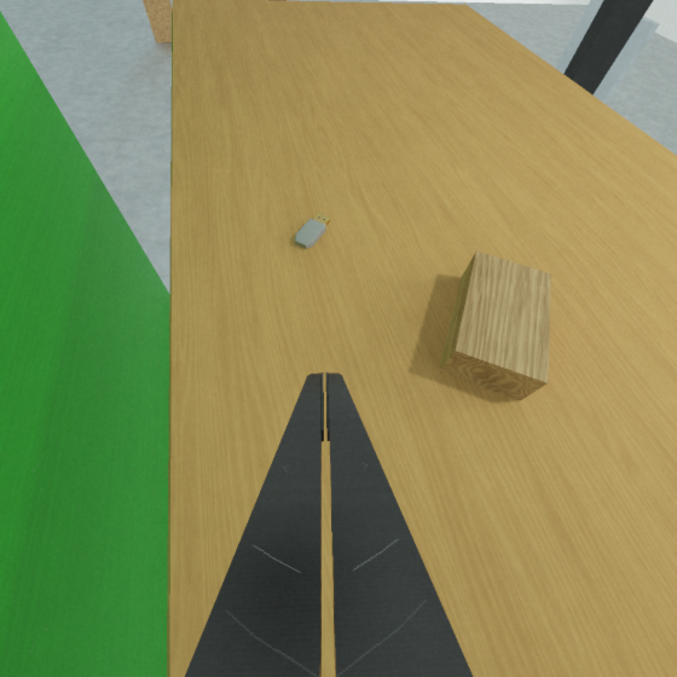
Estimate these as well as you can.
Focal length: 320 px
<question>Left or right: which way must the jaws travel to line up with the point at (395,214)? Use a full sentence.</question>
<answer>To line up with the point at (395,214), the gripper must shift right.</answer>
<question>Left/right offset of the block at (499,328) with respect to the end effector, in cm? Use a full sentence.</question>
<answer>Laterally, the block at (499,328) lies away from the gripper tips by 11.2 cm right.</answer>
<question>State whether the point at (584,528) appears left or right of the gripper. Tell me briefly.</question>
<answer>The point at (584,528) lies to the gripper's right.</answer>
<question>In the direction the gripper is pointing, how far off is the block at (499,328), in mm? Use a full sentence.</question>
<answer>To be level with the block at (499,328), the gripper must still advance 98 mm.</answer>
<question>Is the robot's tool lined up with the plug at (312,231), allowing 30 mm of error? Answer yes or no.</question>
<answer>Yes.</answer>
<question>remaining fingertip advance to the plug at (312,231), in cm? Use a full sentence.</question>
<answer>Moving straight along its axis, the tool tip reaches the level of the plug at (312,231) after 20.6 cm.</answer>
